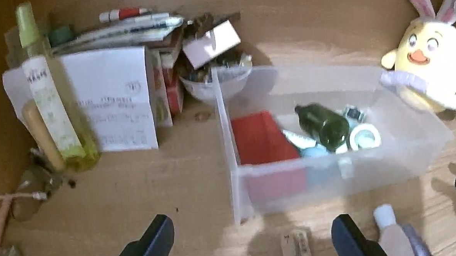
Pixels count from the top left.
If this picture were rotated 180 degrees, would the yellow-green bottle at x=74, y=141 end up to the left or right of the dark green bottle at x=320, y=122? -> Right
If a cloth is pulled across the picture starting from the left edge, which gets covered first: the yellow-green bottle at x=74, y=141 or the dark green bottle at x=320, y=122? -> The yellow-green bottle
